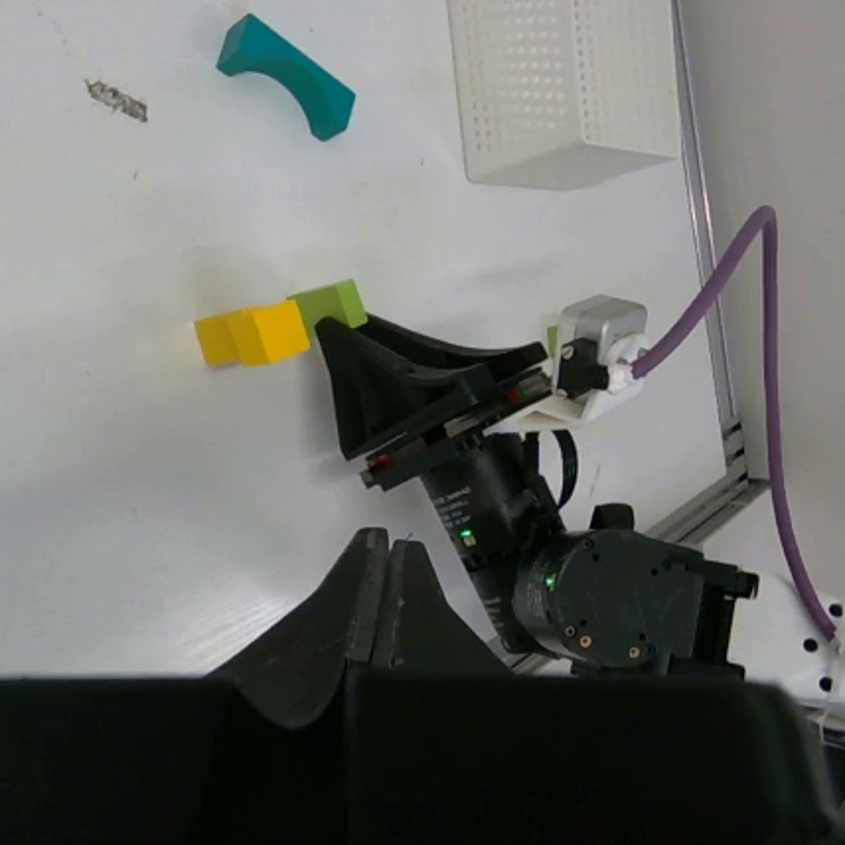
nearest pick (the white perforated tray at pixel 563,64, the yellow block at pixel 269,334): the yellow block
the lime-green block at pixel 334,301 depth estimate: 16 in
measured distance the yellow block at pixel 269,334 to the lime-green block at pixel 334,301: 3 in
